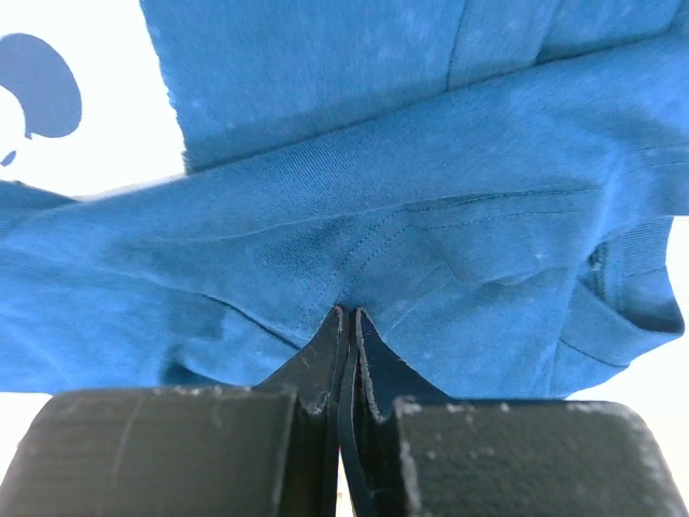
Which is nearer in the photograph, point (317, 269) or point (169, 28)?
point (169, 28)

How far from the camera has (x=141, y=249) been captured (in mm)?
139

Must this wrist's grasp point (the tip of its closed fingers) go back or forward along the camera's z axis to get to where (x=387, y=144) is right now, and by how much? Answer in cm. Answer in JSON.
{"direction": "back", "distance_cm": 3.2}

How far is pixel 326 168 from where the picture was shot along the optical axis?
0.392 ft

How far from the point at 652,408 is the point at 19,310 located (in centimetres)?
28.4

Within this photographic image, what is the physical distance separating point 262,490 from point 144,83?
12.7 centimetres

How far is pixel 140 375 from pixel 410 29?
16.5cm

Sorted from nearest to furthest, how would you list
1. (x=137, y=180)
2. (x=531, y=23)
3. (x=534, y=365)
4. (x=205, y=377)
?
(x=531, y=23) < (x=137, y=180) < (x=534, y=365) < (x=205, y=377)

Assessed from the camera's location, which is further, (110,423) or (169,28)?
(169,28)

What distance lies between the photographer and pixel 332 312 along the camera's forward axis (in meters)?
0.135

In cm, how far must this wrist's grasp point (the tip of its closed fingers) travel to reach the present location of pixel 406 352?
2.9

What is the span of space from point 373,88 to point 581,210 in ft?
0.235

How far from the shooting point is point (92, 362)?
0.571ft

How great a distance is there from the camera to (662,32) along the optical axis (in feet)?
0.353

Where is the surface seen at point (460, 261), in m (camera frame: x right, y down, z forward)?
(0.035, -0.001, 0.137)

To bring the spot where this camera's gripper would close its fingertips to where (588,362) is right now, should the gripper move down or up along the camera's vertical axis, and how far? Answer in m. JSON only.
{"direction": "down", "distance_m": 0.019}

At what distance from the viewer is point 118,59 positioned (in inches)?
4.67

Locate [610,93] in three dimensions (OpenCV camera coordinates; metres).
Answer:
(0.067, -0.045, 0.109)

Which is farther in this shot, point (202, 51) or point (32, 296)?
point (32, 296)

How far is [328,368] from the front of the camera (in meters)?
0.089

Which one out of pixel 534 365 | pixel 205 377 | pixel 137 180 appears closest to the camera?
pixel 137 180

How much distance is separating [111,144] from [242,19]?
5.8 centimetres

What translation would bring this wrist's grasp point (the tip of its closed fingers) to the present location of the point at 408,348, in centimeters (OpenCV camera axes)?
(2.2, 1.3, 1.0)

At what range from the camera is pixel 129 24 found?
113 millimetres

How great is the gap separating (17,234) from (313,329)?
0.102 meters

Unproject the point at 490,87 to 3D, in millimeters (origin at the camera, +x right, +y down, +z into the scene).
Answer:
(36, -47, 111)

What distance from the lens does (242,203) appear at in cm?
12.5
